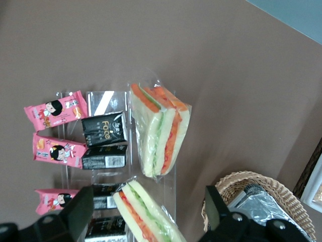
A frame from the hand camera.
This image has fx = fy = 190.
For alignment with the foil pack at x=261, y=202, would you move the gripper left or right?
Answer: right
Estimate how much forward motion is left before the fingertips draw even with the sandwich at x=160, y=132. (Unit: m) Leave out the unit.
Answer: 0.078
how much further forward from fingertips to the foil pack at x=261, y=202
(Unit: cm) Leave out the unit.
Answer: 25.2
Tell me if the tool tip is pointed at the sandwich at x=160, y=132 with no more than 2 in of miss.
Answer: Yep
